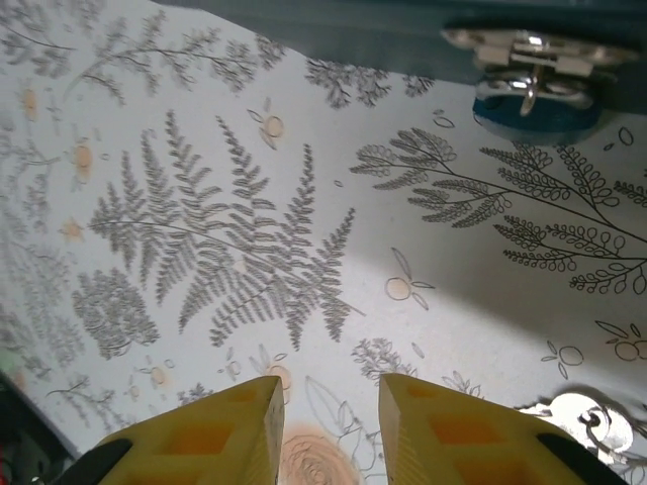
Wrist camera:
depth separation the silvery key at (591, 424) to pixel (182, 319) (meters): 0.08
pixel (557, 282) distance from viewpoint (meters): 0.11
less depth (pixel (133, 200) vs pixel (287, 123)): pixel (287, 123)
